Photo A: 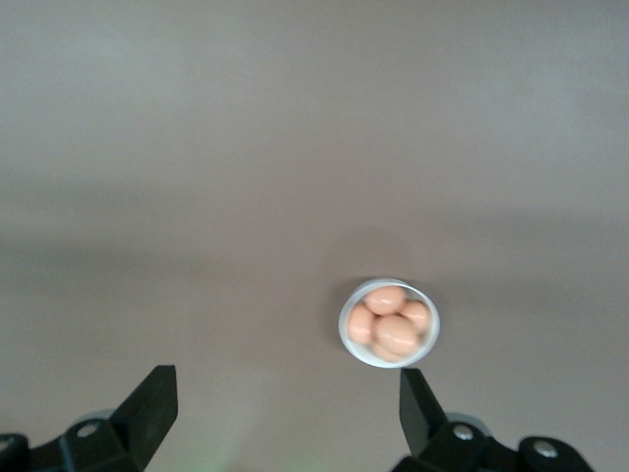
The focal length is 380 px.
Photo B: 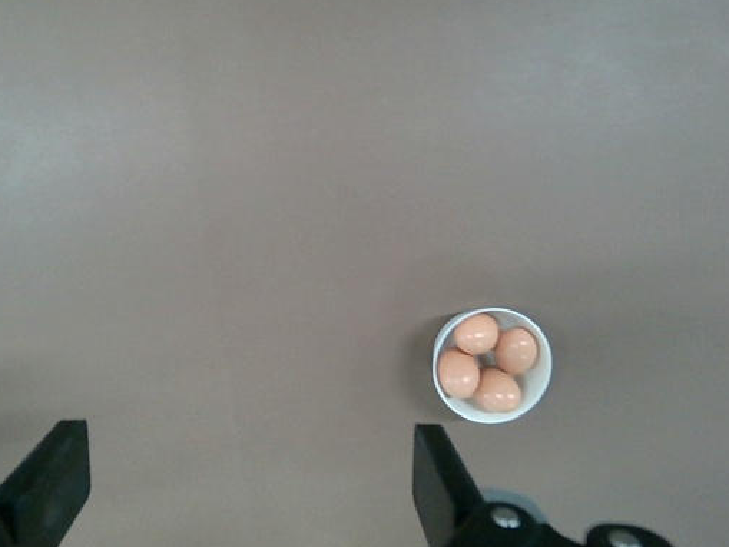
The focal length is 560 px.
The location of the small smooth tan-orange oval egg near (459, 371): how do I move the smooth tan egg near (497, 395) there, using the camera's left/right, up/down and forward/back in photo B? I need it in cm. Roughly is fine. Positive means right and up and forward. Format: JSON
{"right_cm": -4, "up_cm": 2, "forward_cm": 0}
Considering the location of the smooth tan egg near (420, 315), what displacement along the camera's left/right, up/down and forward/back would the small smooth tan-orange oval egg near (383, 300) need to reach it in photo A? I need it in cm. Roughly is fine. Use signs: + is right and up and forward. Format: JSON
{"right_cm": 5, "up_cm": -2, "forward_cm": 1}
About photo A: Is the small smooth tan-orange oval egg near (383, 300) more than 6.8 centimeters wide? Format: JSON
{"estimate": false}
